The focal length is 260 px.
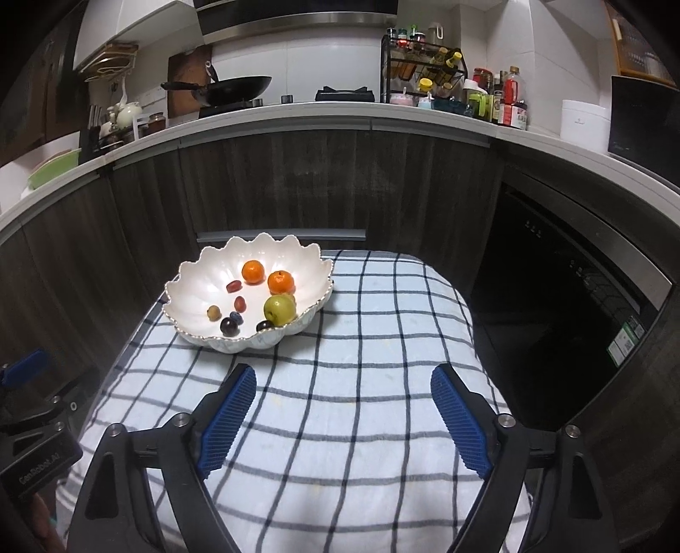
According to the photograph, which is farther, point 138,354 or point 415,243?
point 415,243

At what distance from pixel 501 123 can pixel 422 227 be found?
1.551ft

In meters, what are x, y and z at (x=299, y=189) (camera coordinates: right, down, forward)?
(-0.126, -0.304, 0.718)

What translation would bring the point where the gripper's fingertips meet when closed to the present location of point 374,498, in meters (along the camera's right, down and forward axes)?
(0.030, 0.166, 0.069)

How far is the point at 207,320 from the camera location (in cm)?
39.3

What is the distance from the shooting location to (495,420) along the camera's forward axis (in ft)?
0.226

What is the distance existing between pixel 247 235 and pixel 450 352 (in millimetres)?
707

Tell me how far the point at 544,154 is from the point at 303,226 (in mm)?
713

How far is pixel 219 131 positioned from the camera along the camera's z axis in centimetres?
59.3

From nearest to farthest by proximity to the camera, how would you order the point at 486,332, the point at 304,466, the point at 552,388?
the point at 304,466 → the point at 552,388 → the point at 486,332

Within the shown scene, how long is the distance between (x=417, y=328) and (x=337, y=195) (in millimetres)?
495

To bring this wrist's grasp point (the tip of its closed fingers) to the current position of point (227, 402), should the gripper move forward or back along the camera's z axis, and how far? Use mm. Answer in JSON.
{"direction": "back", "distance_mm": 49}

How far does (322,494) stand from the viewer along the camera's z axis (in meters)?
0.204

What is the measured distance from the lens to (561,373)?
400 mm

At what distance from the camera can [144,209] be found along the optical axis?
729 millimetres

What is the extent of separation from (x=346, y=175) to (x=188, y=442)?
0.738 metres

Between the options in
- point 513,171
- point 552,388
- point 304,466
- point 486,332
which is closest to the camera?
point 304,466

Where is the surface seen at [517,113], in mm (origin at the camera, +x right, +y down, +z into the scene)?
(551, -567, 542)

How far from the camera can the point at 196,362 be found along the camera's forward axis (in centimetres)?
33.3

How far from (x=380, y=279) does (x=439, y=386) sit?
1.331 feet

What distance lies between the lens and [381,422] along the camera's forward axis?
273 mm

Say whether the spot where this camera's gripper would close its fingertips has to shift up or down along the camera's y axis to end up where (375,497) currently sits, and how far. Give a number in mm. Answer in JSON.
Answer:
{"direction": "down", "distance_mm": 165}

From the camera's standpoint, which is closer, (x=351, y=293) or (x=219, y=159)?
(x=351, y=293)

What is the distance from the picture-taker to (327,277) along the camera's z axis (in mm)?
409

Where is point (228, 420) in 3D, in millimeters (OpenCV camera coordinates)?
(-40, 44, 77)

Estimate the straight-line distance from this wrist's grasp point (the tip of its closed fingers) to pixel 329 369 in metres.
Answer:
0.222

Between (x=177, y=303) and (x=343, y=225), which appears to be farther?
(x=343, y=225)
